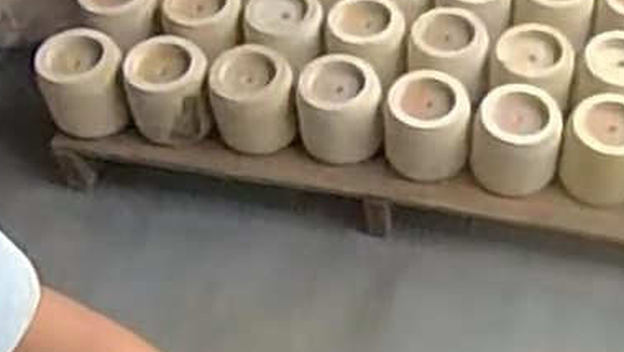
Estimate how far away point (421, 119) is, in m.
1.389
